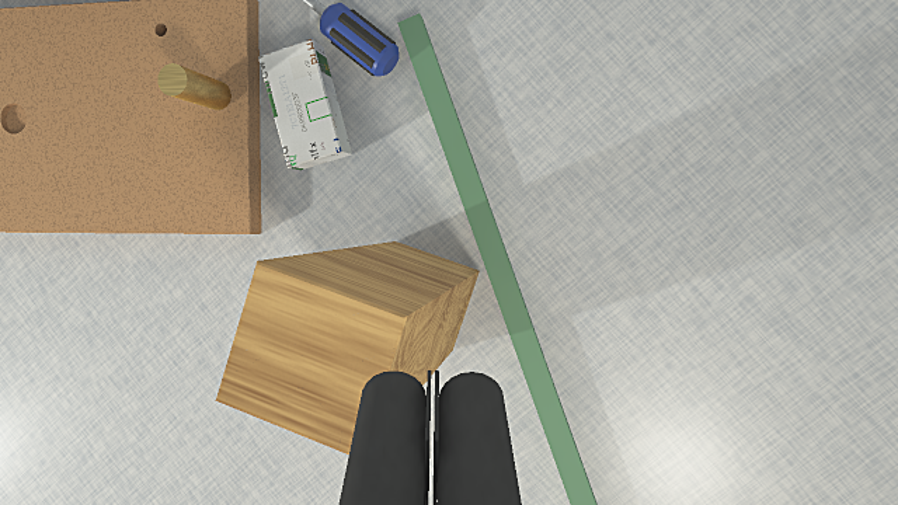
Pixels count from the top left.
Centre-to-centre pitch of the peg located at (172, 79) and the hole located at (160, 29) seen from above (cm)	5
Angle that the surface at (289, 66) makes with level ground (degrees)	0
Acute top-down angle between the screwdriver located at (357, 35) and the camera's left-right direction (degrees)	39
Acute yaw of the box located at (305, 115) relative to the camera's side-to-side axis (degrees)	75
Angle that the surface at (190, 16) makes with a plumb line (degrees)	90
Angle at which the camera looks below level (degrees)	79
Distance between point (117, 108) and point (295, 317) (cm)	24
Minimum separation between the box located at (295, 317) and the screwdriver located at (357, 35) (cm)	9
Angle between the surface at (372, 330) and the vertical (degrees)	90
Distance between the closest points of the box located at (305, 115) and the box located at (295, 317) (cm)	5
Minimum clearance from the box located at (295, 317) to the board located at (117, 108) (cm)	8
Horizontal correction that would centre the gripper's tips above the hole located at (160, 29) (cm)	24
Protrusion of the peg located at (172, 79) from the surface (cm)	4
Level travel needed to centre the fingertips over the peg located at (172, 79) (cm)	19
